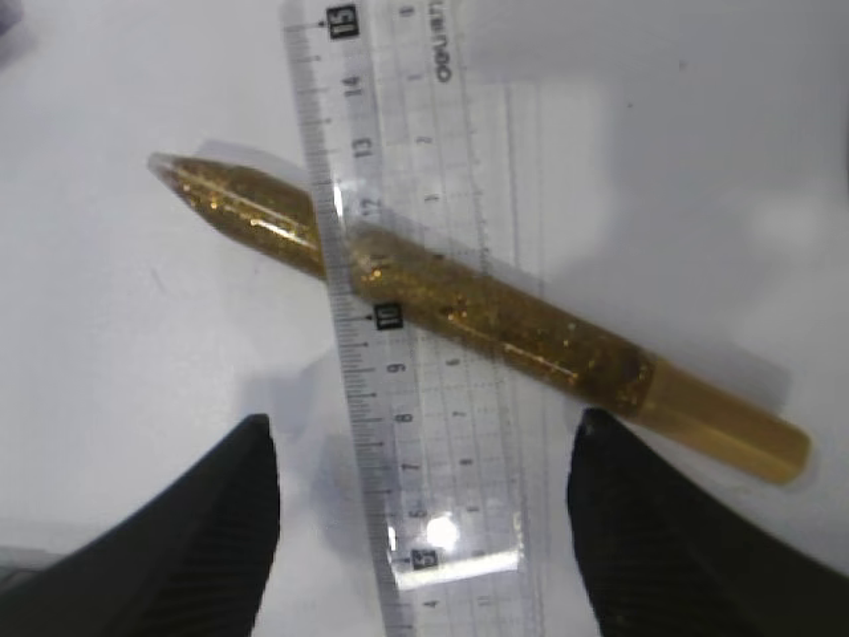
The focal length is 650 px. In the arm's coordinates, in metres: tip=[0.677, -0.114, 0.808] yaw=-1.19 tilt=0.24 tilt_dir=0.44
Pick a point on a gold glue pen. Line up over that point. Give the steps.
Gold glue pen: pixel (478, 312)
Where the gripper would land: (420, 420)
Offset right in the picture ≈ 0.011 m
Offset up in the picture ≈ 0.022 m
Picture right, in the arm's axes = (cos(yaw), sin(yaw)) = (cos(-1.19), sin(-1.19)) = (0.372, -0.928)
Picture up, in the arm's axes = (-sin(yaw), cos(yaw)) = (0.928, 0.372)
Move = offset right × picture right + offset up × picture up = 0.011 × (0.372, -0.928) + 0.022 × (0.928, 0.372) = (0.025, -0.002) m
Target = tip + move = (0.677, -0.114) + (0.025, -0.002) = (0.702, -0.116) m
Length of the move = √(0.025² + (-0.002)²) = 0.025 m
Lined up already (within 0.02 m)? 0.025 ≥ 0.02, so no
